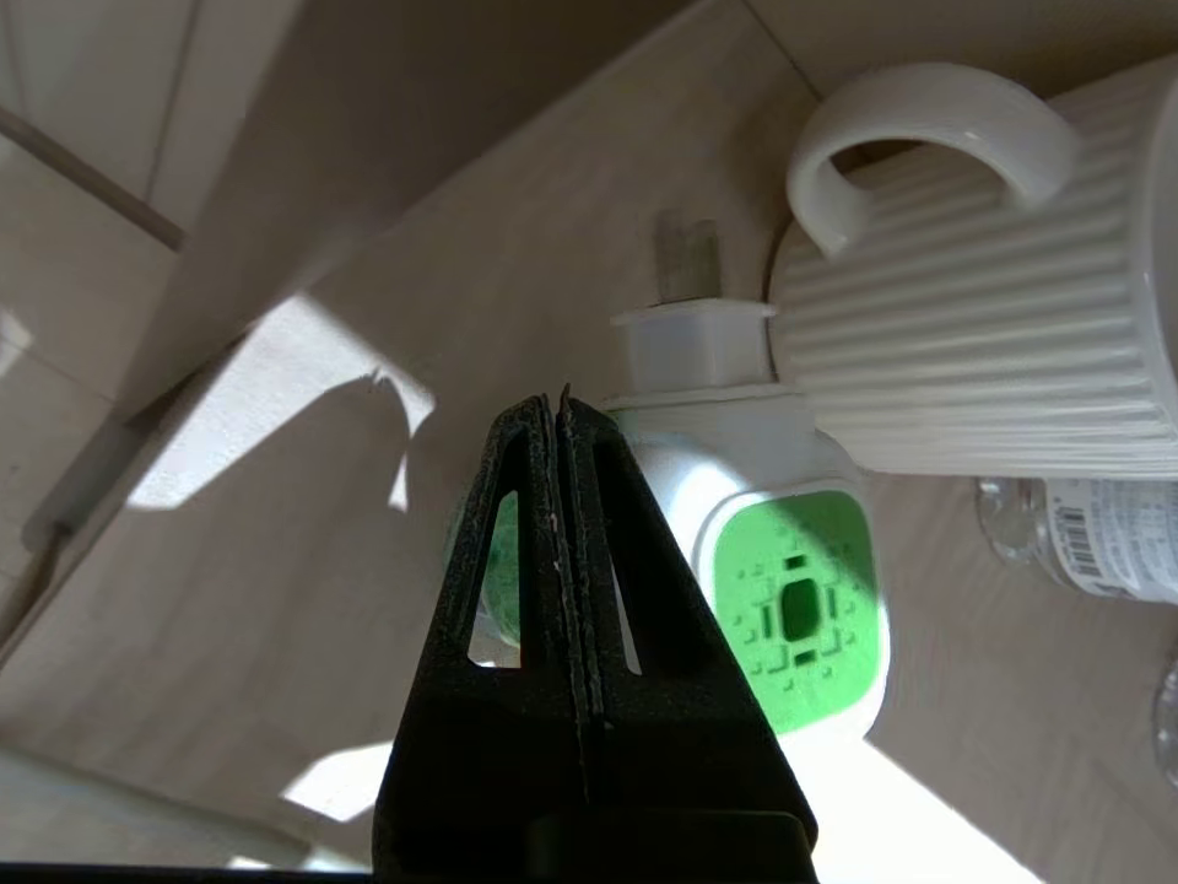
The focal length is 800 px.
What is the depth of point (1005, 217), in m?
0.167
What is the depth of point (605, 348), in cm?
20.8
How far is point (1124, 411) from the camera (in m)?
0.161
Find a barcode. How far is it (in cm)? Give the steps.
Position in the image: (1073, 517)
Opposite edges: (1067, 507), (1087, 576)
Apparent size = √((1087 − 1067)² + (576 − 507)²) = 72 px
Real size ≈ 2.3 cm
Depth = focal length × real size / apparent size = 800 × 2.3 / 72 = 25.6 cm
